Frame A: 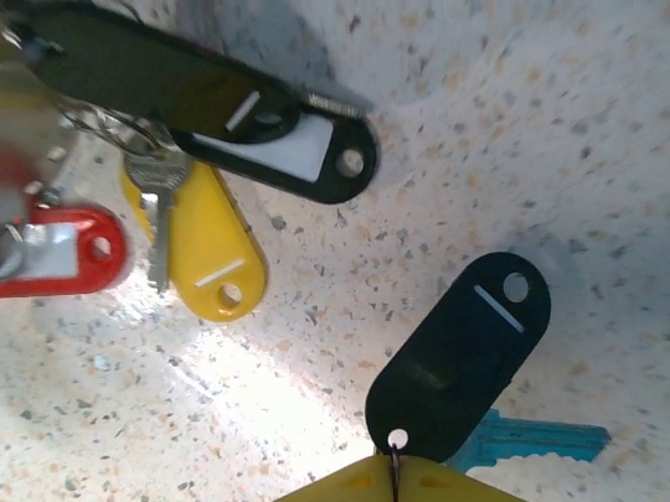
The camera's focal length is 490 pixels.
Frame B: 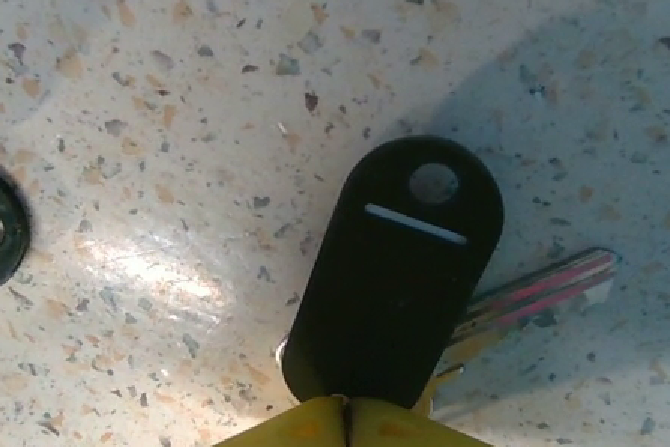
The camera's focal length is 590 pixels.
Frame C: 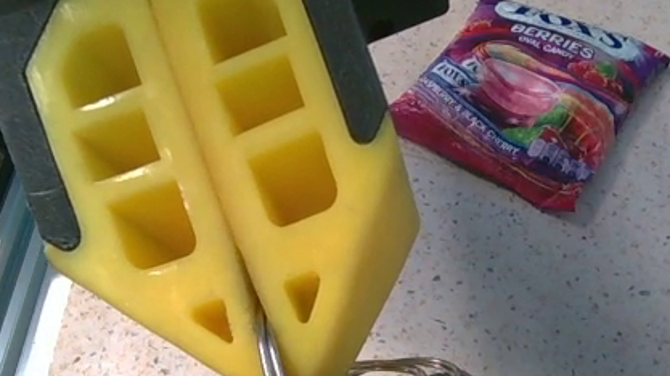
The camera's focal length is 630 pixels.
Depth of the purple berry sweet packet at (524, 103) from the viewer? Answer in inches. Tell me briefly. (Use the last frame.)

The range from the camera to the purple berry sweet packet at (524, 103) is 14.6 inches.

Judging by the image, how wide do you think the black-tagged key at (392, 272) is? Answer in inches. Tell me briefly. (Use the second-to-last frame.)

The black-tagged key at (392, 272) measures 0.9 inches across.

